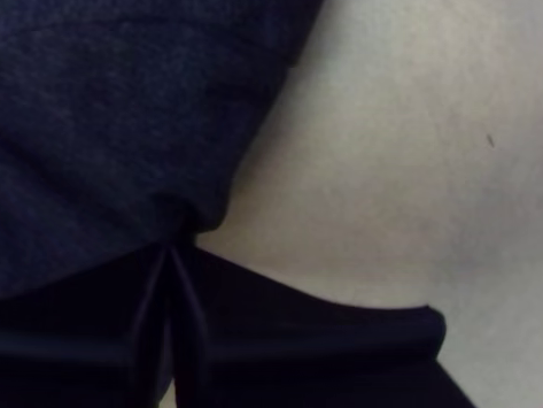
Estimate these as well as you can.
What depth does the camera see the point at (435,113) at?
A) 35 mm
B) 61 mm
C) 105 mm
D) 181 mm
C)
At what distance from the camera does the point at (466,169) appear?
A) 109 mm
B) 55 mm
A)
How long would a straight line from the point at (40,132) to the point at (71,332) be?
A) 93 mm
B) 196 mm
A)
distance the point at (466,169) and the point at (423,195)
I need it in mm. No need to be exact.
16 mm
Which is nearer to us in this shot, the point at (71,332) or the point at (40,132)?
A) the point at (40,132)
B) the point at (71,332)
B)
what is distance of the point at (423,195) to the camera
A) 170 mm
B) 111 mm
B)
